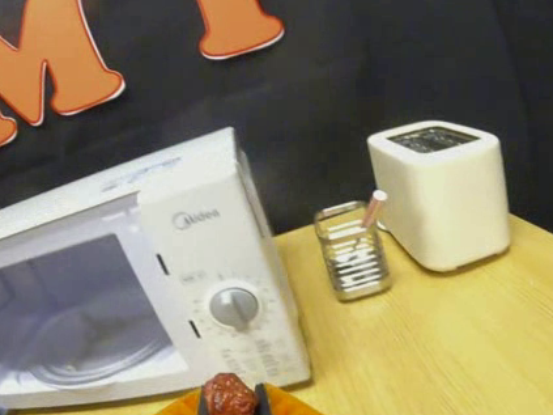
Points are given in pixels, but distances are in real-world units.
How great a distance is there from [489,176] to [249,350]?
318mm

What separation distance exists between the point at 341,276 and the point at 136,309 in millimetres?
279

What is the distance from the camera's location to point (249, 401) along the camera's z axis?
11.6 centimetres

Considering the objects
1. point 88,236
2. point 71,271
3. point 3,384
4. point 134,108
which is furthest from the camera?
point 134,108

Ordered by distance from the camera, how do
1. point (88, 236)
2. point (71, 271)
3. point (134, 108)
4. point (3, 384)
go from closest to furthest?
point (88, 236) → point (3, 384) → point (71, 271) → point (134, 108)

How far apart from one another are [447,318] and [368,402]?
13.8cm

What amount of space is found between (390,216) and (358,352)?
10.05 inches

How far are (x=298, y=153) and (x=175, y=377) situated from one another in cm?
51.0

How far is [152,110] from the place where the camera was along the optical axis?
708mm

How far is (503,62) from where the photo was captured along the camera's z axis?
0.732 metres

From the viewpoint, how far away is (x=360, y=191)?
803 millimetres

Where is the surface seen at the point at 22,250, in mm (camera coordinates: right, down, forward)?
(-227, 45, 324)

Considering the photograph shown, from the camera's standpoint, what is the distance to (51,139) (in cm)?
69.5

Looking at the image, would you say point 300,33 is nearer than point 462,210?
No

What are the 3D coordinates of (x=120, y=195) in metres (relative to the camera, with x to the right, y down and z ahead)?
(-0.125, -0.011, 0.320)

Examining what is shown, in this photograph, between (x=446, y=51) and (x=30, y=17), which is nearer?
(x=30, y=17)

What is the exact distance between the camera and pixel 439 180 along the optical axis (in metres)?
0.417

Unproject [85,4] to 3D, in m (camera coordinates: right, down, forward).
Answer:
(-0.338, -0.425, 0.622)

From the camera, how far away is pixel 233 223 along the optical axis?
0.302m

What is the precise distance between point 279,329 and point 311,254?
32.0 centimetres

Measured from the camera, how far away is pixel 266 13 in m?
0.677

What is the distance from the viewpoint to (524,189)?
82.0 centimetres

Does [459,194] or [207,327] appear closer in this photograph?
[207,327]
